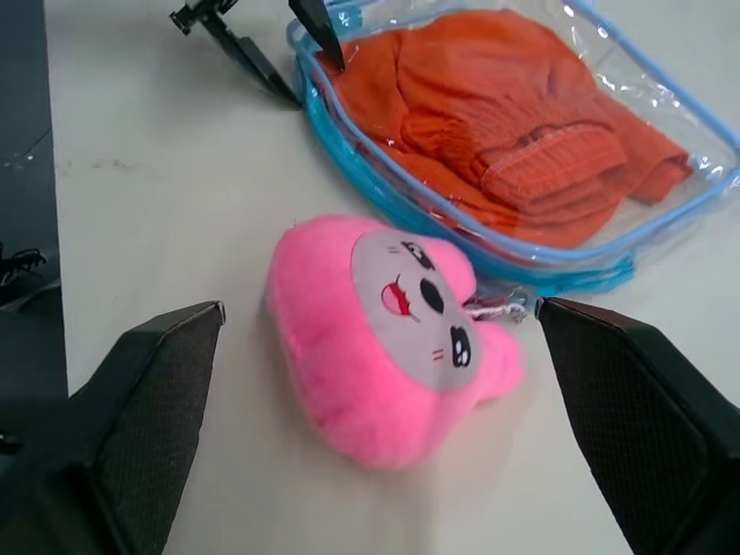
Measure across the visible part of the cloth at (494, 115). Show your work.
Physical size ≈ 17.8 cm
Endpoints: (400, 30), (608, 218)
Size in pixels = √((608 - 400)² + (218 - 30)²) = 280 px
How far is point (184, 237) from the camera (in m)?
0.24
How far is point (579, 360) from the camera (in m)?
0.08
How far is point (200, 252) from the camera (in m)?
0.24
